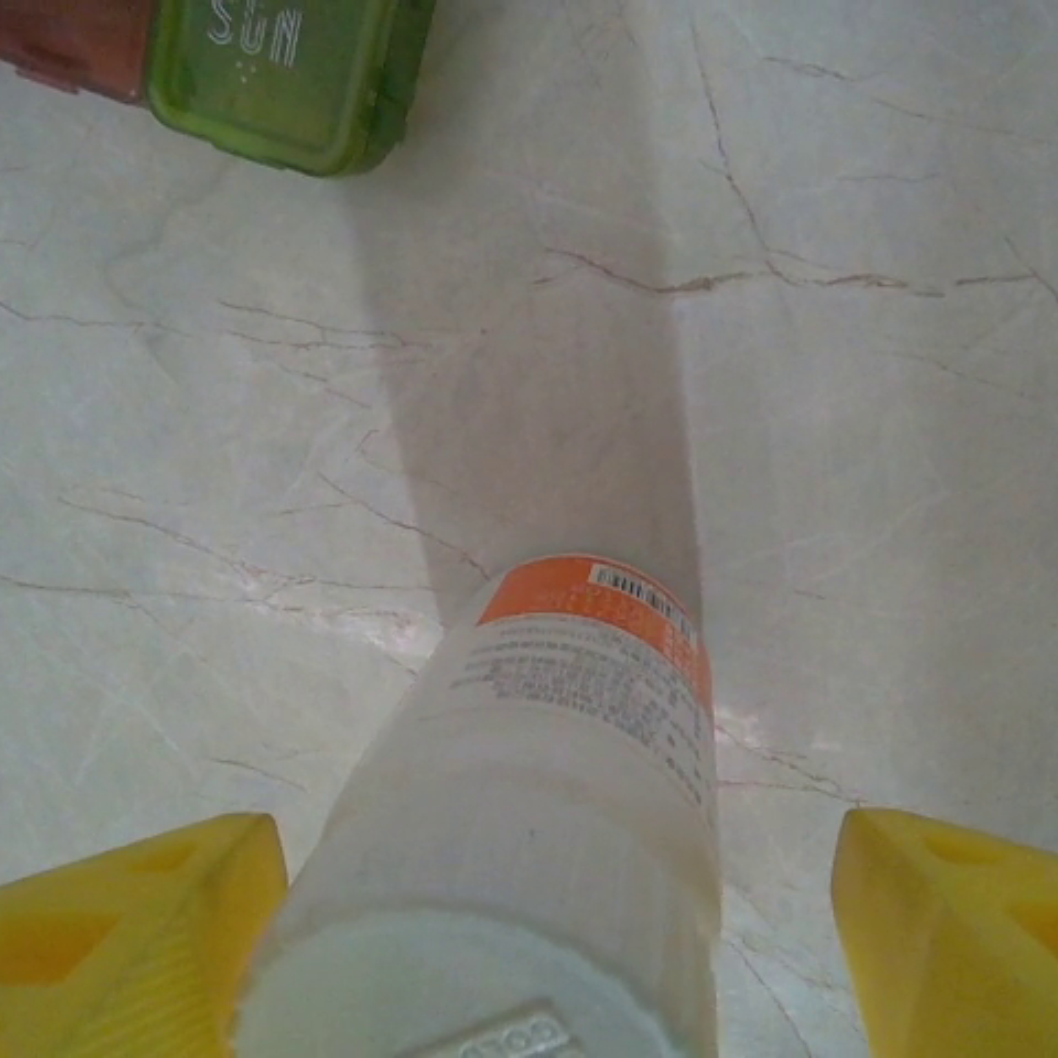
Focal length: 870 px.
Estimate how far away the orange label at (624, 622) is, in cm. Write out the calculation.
Real span ≈ 3.3 cm
Edge pixels: (505, 577), (707, 654)
Span in the image = √((707 − 505)² + (654 − 577)²) = 216 px
Distance = focal length × real span ÷ span in the image = 870 × 3.3 ÷ 216 = 13.3 cm
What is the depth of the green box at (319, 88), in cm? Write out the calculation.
Real span ≈ 3.3 cm
Edge pixels: (148, 88), (413, 88)
Span in the image = 413 − 148 = 265 px
Distance = focal length × real span ÷ span in the image = 870 × 3.3 ÷ 265 = 10.8 cm
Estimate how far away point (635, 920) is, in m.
0.07
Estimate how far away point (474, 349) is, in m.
0.14
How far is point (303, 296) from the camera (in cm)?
13.7
